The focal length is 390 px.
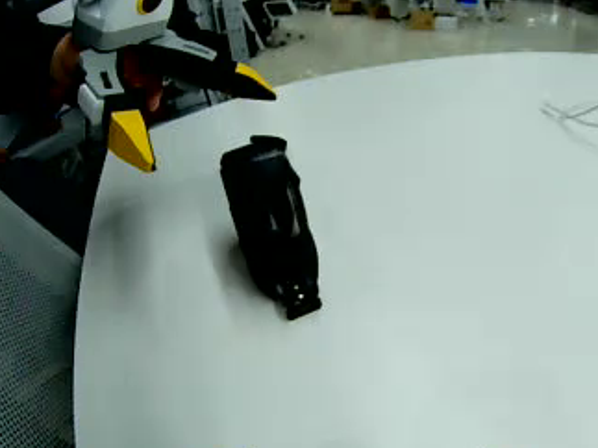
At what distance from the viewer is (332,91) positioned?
0.533 meters

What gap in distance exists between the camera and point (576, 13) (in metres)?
3.689

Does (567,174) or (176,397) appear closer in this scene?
(176,397)

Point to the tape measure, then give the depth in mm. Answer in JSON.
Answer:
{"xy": [273, 223], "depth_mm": 243}

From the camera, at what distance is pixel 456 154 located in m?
0.351

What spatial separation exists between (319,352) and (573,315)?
0.161 meters

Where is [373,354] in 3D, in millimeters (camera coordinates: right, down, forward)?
(41, 73, 209)

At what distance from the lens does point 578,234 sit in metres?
0.245

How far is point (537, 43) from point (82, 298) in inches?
160.09

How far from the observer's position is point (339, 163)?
0.370 meters

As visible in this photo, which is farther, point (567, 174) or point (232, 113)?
point (232, 113)

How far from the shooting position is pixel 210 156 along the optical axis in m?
0.444

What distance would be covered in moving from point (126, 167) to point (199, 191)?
168 millimetres

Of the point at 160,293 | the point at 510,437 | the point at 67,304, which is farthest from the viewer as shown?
the point at 67,304

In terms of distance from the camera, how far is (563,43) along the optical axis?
9.711 feet

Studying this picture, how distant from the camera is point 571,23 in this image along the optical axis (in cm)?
345.4

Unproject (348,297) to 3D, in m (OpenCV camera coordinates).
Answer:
(0.031, 0.047, 0.245)

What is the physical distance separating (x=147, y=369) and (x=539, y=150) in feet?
1.307
